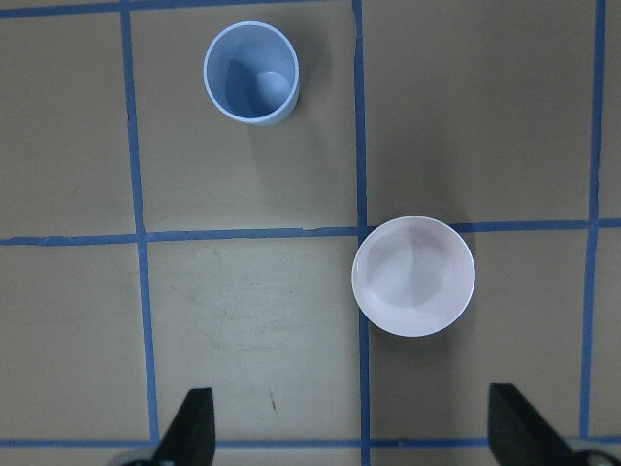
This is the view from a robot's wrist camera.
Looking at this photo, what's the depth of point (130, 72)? Its depth is about 18.3 inches.
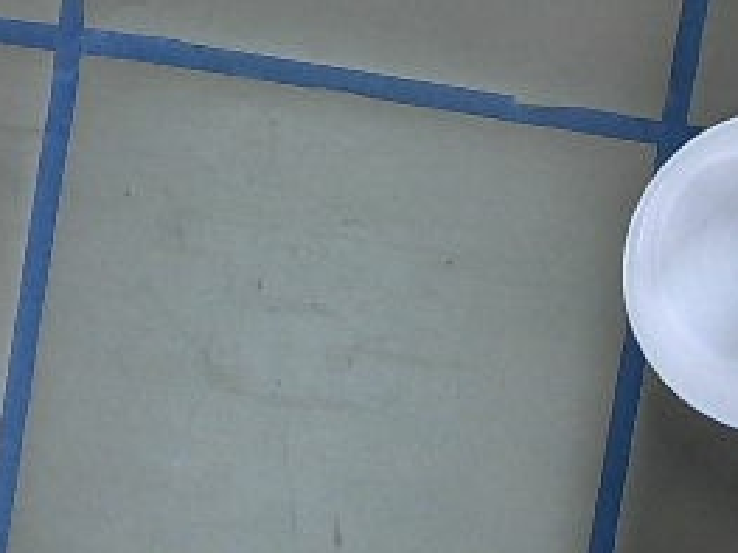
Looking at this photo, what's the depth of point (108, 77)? Its depth is about 20.6 inches.
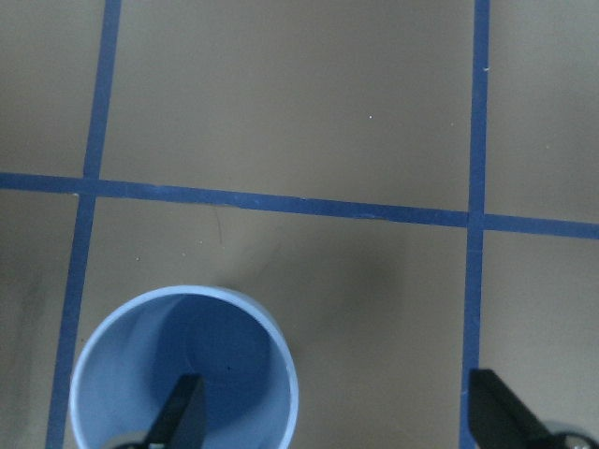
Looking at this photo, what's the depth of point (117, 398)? Its depth is about 6.9 inches.
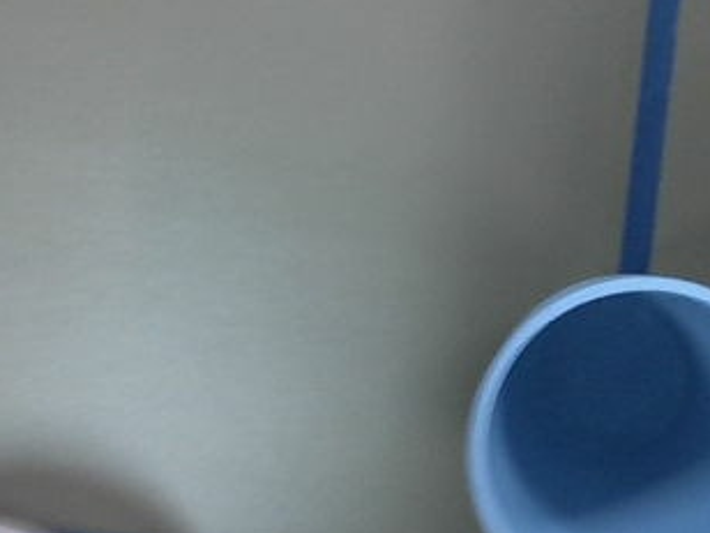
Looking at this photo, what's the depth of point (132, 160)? Its depth is about 16.4 inches.
